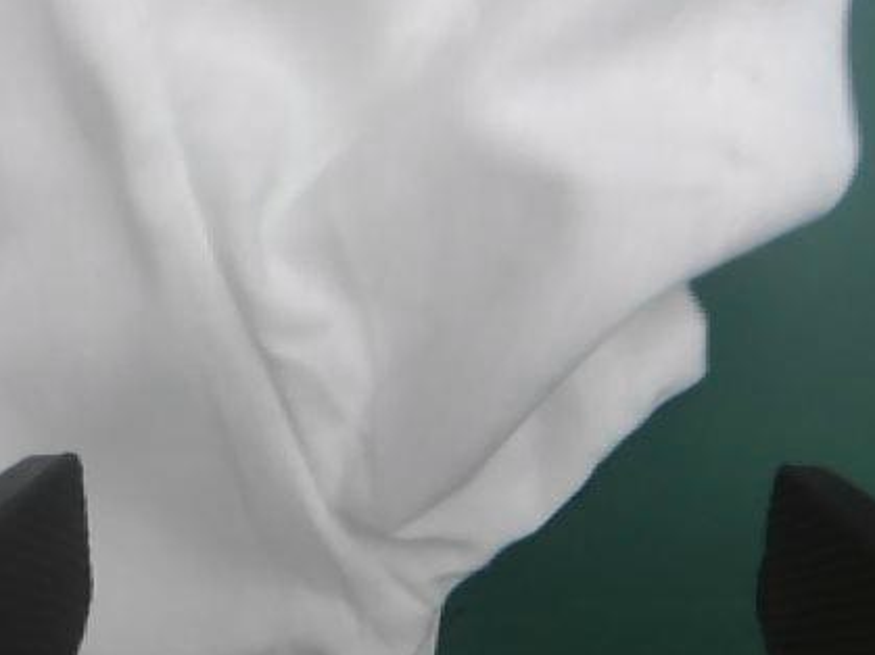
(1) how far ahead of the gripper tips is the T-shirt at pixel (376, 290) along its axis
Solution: 7.1 centimetres
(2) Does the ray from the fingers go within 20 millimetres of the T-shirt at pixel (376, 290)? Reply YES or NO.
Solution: YES
